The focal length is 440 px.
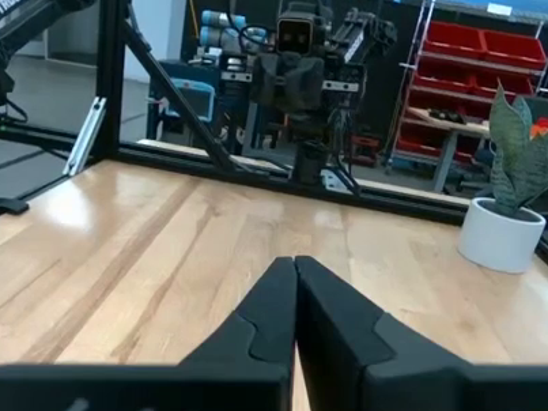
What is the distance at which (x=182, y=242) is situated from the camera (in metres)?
0.51

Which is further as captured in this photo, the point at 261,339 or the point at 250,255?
the point at 250,255

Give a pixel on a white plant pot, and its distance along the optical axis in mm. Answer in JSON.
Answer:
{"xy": [502, 234], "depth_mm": 583}

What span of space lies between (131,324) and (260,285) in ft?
1.01

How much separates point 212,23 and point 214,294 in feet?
8.13

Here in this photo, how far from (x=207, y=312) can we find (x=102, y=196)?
288mm

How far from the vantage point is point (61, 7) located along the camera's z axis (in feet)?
2.22

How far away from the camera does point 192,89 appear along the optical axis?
255.4 centimetres

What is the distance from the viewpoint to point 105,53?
69.0cm

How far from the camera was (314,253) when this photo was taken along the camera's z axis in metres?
0.55

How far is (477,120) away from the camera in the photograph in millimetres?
3285

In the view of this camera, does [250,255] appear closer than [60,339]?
No

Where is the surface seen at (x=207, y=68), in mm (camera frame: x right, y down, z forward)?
(-395, -804, 2550)

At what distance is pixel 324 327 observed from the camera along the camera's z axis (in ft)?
0.25

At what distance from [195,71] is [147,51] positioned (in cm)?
196.0

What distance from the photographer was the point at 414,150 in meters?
3.91

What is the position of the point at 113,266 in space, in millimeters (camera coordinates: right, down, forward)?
(-164, 61, 439)
